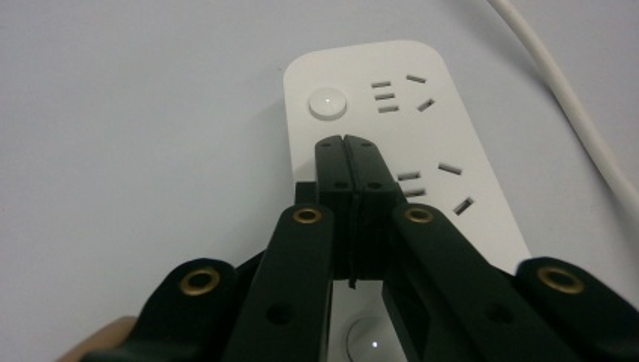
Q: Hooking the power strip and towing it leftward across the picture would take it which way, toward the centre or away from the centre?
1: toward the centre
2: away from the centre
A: 1
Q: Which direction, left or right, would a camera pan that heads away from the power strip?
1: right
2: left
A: 2
